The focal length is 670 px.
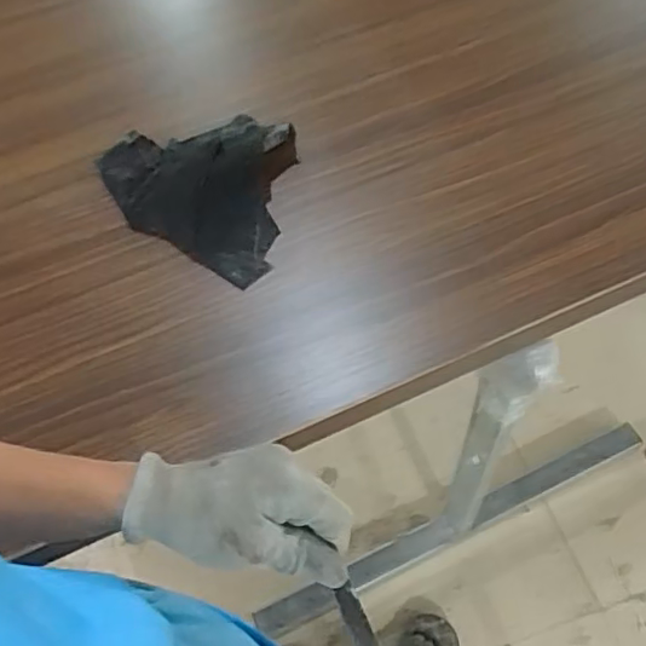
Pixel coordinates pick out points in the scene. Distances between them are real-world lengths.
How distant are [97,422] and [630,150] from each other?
55.0 centimetres

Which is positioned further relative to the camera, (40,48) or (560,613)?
(560,613)

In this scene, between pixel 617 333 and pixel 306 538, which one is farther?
pixel 617 333

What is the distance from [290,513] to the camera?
386mm

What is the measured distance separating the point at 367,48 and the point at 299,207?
24.1 centimetres

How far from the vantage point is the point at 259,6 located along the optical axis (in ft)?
2.715

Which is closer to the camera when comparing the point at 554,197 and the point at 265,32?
the point at 554,197

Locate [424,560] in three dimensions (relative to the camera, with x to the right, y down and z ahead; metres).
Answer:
(0.193, 0.455, 1.290)

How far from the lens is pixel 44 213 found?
0.671 meters

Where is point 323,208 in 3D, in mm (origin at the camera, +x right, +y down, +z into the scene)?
(1, -111, 653)

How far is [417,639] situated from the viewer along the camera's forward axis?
1.181 m

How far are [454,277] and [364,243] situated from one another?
8.9 cm

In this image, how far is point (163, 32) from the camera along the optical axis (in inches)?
32.73

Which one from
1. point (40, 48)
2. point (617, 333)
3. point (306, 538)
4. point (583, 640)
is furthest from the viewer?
point (617, 333)

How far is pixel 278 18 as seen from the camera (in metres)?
0.807

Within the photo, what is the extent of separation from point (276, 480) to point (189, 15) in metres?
0.669

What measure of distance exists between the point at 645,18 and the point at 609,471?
0.900 metres

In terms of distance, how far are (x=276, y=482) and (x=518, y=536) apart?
41.69 inches

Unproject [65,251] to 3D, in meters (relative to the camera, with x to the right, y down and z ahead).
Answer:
(-0.248, -0.069, 0.650)

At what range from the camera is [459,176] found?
66.0 centimetres

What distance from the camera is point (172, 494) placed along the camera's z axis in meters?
0.380

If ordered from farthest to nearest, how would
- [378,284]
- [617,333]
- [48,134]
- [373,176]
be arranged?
[617,333], [48,134], [373,176], [378,284]

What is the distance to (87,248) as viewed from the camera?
2.134 ft
